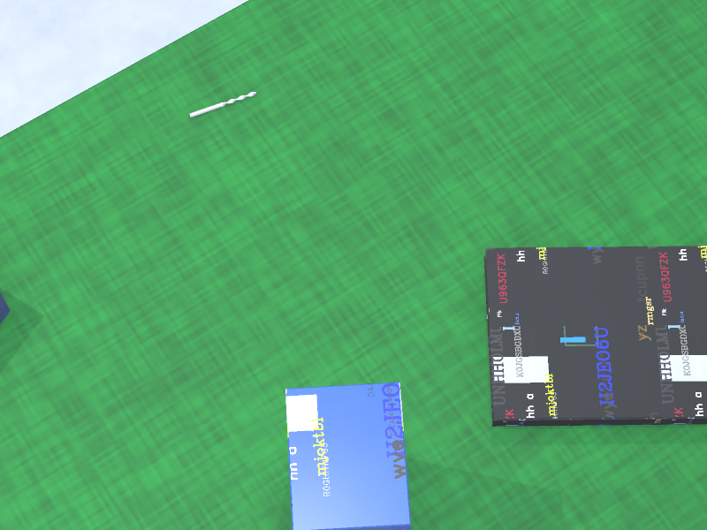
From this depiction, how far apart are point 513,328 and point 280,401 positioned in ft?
0.564

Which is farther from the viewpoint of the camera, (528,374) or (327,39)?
(327,39)

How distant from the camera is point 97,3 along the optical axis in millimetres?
2262

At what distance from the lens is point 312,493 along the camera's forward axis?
2.935ft

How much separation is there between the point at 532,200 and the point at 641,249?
0.089m

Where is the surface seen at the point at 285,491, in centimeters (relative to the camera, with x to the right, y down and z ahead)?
(-4.6, 15.5, 105.6)

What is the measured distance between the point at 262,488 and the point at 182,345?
0.392 ft

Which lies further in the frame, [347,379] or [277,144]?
[277,144]

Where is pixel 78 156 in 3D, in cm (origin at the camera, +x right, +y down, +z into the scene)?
(-20.6, -8.1, 115.4)

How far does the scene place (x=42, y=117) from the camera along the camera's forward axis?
1.166 m

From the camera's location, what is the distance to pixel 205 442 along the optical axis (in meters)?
1.069

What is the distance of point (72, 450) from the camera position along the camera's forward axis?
1.066 m

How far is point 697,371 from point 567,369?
0.297 feet

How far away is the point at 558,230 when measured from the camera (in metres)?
1.134

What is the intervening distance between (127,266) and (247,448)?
16.3 centimetres

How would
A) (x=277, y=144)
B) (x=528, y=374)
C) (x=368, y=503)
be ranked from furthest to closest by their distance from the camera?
(x=277, y=144) > (x=528, y=374) > (x=368, y=503)

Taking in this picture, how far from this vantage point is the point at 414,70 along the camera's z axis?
1.185 m

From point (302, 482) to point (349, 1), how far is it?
45.7 cm

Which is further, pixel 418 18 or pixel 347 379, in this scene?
pixel 418 18

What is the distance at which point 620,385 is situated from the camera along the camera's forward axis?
42.22 inches

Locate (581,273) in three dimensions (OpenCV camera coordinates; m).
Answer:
(0.163, 0.006, 1.105)

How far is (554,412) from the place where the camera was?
106.4cm

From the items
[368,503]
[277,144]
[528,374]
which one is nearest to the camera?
[368,503]
